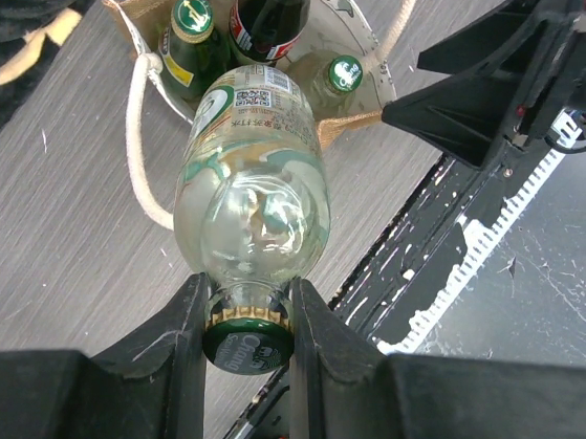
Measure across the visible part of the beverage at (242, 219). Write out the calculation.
Actual span ≈ 6.0 cm
Endpoints: (174, 219), (329, 219)
Span in the image = 329 − 174 = 155 px
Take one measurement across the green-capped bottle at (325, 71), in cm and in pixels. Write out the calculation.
Actual span ≈ 5.9 cm
Endpoints: (313, 51), (348, 109)
Span in the image = √((348 − 313)² + (109 − 51)²) = 68 px
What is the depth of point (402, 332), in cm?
53.1
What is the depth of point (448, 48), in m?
0.316
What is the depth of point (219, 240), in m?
0.138
